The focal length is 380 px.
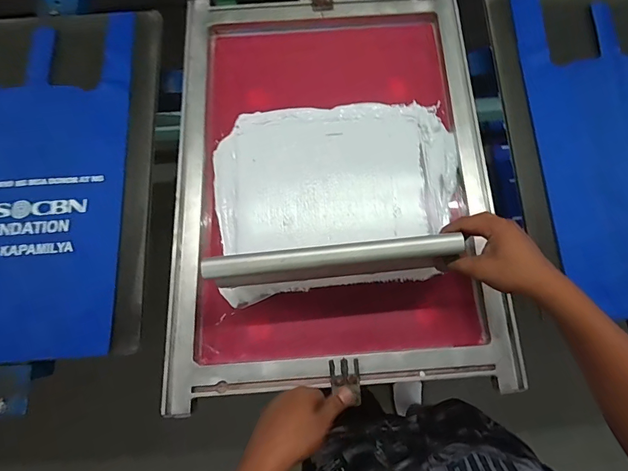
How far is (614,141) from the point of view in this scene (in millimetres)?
601

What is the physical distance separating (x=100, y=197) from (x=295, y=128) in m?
0.34

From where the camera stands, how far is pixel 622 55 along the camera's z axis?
61.6 cm

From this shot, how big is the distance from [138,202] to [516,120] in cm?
64.5

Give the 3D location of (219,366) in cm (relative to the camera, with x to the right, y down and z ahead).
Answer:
(-12.5, 17.5, 54.0)

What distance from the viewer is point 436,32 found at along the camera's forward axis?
24.98 inches

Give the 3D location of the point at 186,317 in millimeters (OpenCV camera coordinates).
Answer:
(-176, 113, 560)

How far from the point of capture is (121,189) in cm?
65.2

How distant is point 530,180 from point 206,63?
0.58m

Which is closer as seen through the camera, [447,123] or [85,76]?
[447,123]

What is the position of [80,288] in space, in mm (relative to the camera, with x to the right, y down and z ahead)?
(-363, 81, 639)

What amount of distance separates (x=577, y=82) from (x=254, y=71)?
56.1 centimetres

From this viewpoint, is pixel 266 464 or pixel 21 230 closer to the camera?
pixel 266 464

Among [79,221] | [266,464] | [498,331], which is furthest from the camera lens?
[79,221]

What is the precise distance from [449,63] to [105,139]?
1.946 feet

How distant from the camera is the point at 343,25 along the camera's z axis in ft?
2.09

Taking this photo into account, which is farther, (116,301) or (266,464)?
(116,301)

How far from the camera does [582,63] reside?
0.62 m

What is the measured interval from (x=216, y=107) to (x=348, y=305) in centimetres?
39.1

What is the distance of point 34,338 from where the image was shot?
643 millimetres

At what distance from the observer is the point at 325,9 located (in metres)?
0.65

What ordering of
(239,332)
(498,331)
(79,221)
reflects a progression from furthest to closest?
(79,221) > (239,332) > (498,331)

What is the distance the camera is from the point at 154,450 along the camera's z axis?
141.4 centimetres
